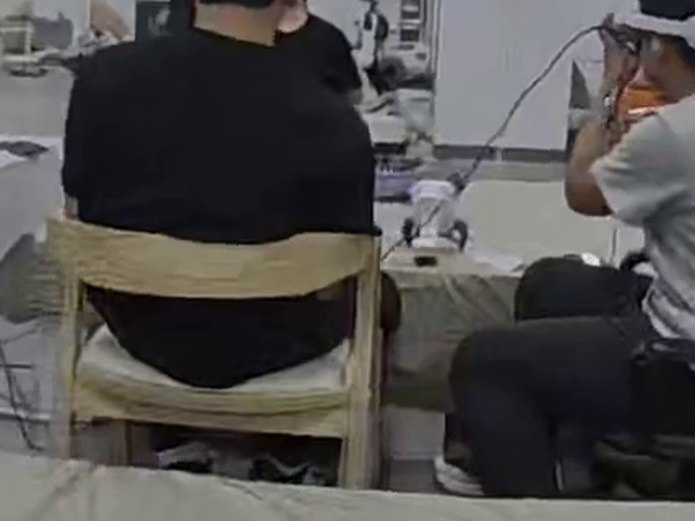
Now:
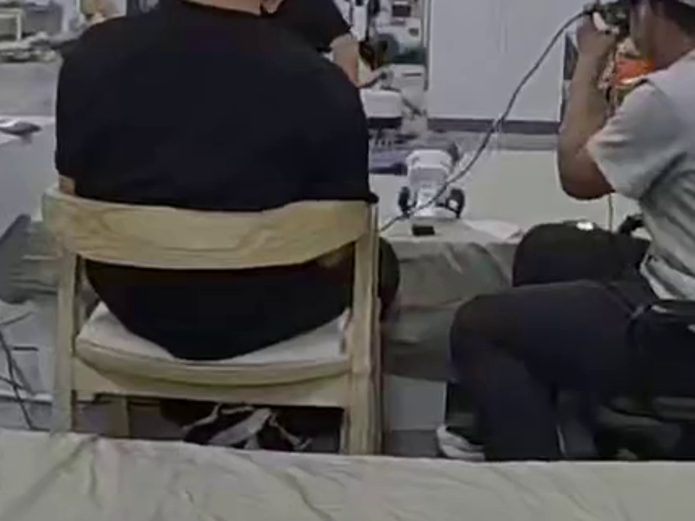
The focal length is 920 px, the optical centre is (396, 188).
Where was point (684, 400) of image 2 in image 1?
[682, 438]
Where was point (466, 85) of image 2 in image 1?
[472, 109]
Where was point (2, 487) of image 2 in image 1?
[1, 511]
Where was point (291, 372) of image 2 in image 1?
[290, 401]
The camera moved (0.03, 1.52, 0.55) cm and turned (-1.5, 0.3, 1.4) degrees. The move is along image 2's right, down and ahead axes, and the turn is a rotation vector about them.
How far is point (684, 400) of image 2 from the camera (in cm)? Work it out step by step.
In image 1: (682, 438)
Lens distortion: too large to triangulate
Depth by eye: about 143.1 cm
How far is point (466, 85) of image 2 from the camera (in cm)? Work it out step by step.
In image 1: (472, 109)
Lens distortion: small
Without the rotation = (472, 109) rotated by (1.5, -0.3, -1.4) degrees = (465, 83)
Parallax in y = 83 - 85 = -2 px, too small to triangulate
Depth by eye: about 657.6 cm
